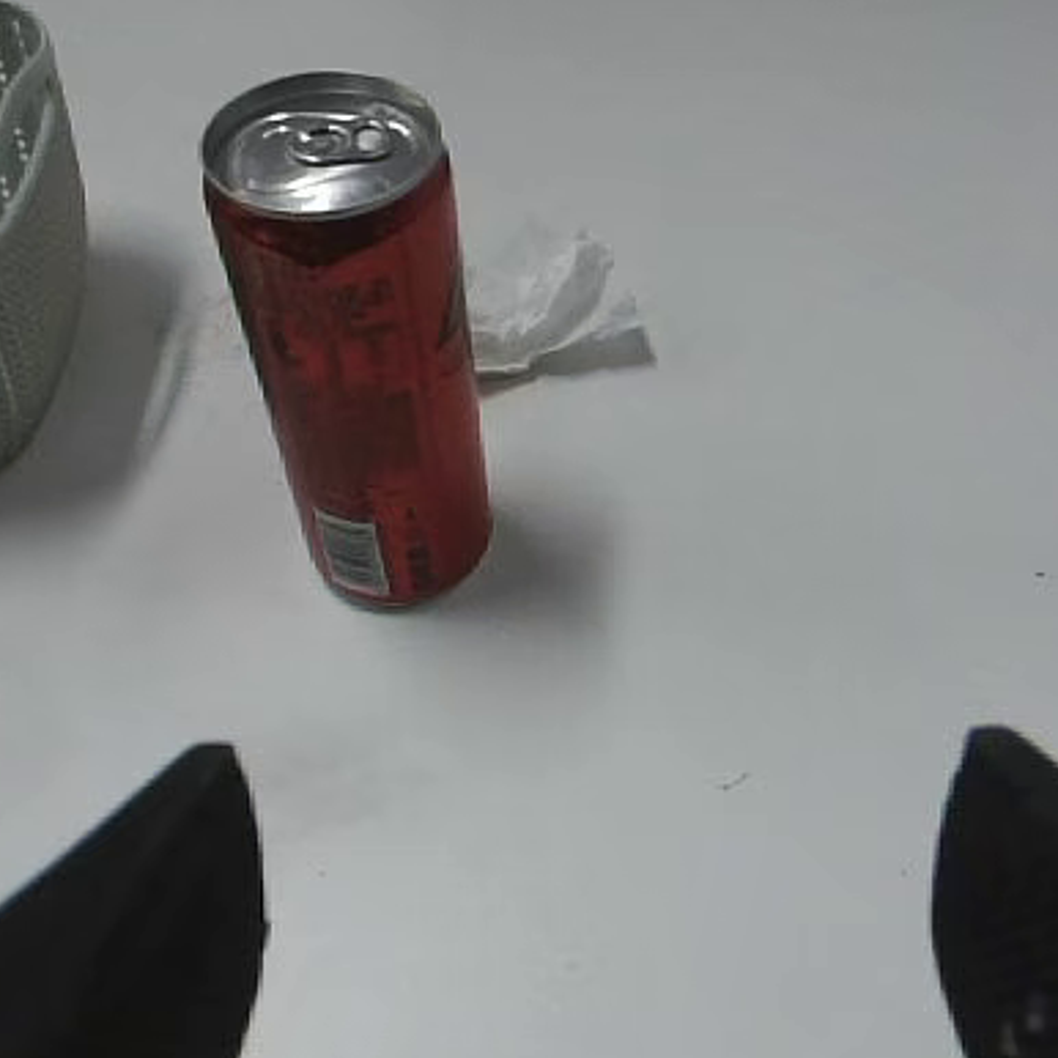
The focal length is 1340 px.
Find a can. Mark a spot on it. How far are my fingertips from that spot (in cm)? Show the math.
Where the fingertips would meet: pixel (607, 848), depth ≈ 12.1 cm
Can: pixel (354, 343), depth ≈ 31.5 cm
Forward = object depth - fingertip depth = 31.5 - 12.1 = 19.4 cm
Right of the fingertips ≈ -6.1 cm
Down from the fingertips ≈ -7.8 cm
Straight-line distance = √(forward² + right² + down²) = √(19.4² + (-6.1)² + (-7.8)²) = 21.8 cm
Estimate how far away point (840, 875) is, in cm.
34.4
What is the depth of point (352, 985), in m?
0.33
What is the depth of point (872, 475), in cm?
42.6
